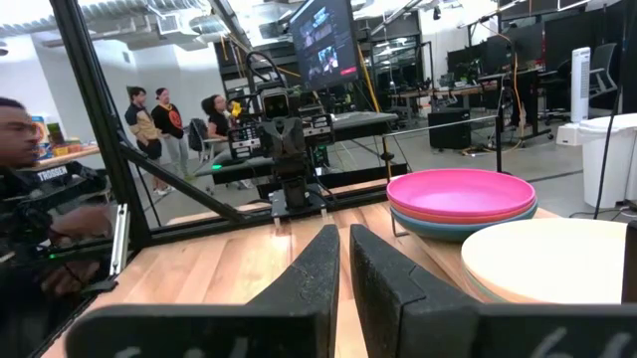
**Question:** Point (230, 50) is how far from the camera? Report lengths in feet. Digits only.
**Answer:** 15.6

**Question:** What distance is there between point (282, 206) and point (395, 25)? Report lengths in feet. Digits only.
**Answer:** 15.3

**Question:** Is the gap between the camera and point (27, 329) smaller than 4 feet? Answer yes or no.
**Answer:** Yes

